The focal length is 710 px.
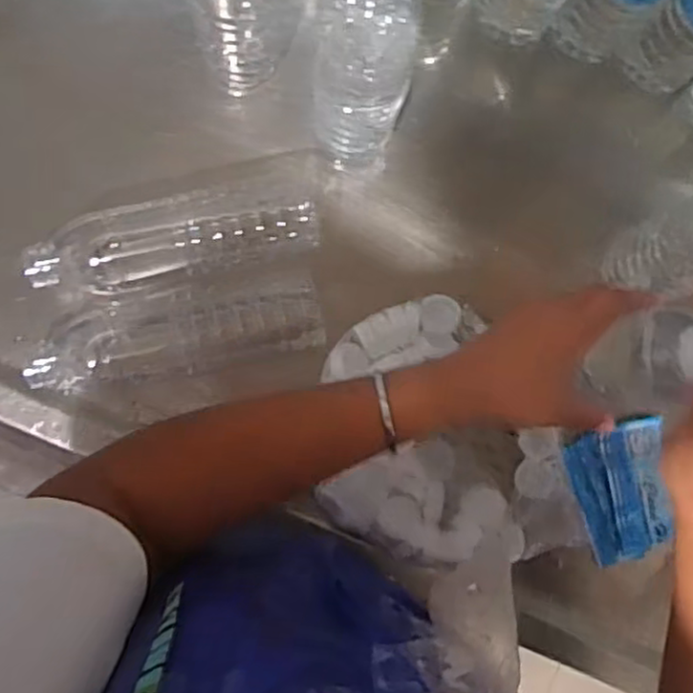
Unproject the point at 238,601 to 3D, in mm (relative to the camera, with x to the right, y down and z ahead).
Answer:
(-51, 122, 337)

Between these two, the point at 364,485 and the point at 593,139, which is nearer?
the point at 364,485

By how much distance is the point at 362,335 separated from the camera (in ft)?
1.742

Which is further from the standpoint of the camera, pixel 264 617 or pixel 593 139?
pixel 593 139

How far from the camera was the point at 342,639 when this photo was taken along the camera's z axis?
325mm

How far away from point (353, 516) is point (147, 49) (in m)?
0.494

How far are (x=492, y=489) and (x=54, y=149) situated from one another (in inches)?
20.21

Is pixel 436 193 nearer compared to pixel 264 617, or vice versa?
pixel 264 617

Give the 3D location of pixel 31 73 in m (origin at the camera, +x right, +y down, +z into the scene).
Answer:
(-0.289, -0.250, 0.680)

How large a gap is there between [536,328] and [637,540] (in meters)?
0.226

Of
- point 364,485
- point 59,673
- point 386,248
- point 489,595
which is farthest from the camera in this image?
point 386,248

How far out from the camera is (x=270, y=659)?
11.67 inches

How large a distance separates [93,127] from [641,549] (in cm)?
62.9

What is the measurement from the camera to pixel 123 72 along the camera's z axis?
0.715m

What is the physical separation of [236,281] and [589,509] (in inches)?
12.70

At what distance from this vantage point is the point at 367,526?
0.513m

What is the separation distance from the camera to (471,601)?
1.020 feet

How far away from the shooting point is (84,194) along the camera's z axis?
0.709m

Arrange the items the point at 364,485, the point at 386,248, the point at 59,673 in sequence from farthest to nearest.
the point at 386,248, the point at 364,485, the point at 59,673

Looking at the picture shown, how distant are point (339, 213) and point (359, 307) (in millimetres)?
80

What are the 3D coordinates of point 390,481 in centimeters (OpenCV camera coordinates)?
(3.2, 9.8, 51.4)

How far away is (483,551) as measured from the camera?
1.044 feet

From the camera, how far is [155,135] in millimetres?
731
